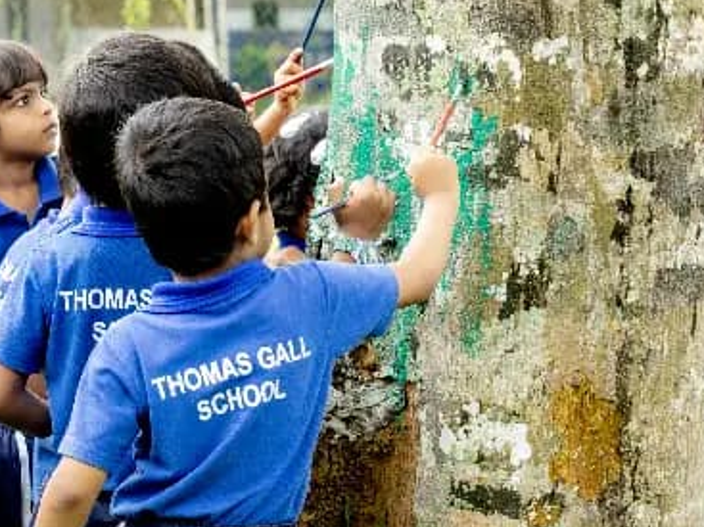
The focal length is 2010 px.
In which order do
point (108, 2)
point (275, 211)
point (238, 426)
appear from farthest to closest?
point (108, 2) > point (275, 211) > point (238, 426)

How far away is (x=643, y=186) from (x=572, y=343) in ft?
0.91

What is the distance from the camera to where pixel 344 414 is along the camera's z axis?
3.37 m

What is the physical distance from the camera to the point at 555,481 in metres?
3.25

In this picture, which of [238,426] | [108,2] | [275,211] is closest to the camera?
[238,426]

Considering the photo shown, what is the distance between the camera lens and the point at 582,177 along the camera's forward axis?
10.5 feet

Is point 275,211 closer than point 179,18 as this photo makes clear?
Yes

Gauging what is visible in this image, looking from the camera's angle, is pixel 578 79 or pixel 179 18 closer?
pixel 578 79

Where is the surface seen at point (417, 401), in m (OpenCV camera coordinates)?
(0.11, 0.23, 3.32)

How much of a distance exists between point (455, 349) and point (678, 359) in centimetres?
36

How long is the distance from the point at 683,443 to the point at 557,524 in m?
0.25

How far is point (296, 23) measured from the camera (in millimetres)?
17946

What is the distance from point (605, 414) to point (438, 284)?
1.12 ft

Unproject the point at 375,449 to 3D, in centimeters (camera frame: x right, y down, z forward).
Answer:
(4, 31, 337)

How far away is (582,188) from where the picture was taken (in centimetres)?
320

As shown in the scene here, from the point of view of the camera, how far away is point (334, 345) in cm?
305

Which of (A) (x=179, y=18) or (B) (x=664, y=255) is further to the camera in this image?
(A) (x=179, y=18)

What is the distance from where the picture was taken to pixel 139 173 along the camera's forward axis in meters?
2.97

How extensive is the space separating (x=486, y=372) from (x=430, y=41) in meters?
0.54

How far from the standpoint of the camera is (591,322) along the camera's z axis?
10.6 feet

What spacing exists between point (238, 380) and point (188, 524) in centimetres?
24

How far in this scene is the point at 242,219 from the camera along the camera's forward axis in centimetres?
298

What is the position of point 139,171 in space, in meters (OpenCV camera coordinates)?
(-0.32, -0.14, 2.97)
